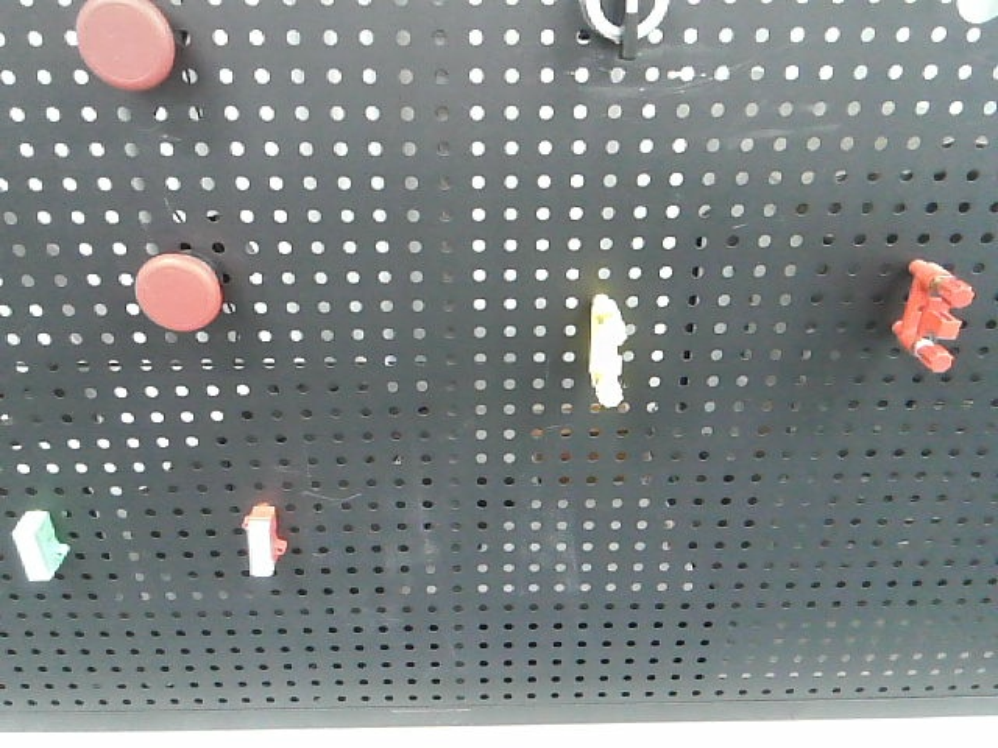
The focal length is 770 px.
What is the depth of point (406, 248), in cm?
37.9
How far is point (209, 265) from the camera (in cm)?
37.6
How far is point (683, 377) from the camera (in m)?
0.415
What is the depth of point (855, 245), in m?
0.387
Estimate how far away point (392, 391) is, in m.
0.415
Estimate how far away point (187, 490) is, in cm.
44.0
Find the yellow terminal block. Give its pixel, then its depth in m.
(605, 362), 0.367 m
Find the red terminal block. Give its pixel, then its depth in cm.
(930, 318), 37.2 cm
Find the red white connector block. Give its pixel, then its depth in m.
(265, 544), 0.437 m
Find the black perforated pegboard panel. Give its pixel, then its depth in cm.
(359, 357), 40.4 cm
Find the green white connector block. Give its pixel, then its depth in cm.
(41, 549), 43.2 cm
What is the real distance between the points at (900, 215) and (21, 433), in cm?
47.4
